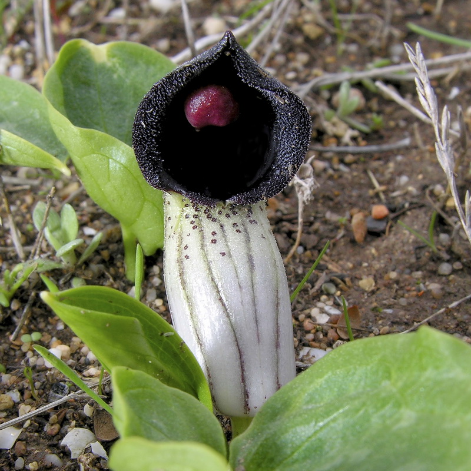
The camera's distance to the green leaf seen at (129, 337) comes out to nine centimetres.
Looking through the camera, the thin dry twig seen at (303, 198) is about twelve centimetres away.
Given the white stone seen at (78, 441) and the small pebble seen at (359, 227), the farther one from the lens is the small pebble.
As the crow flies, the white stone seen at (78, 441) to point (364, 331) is four centimetres.
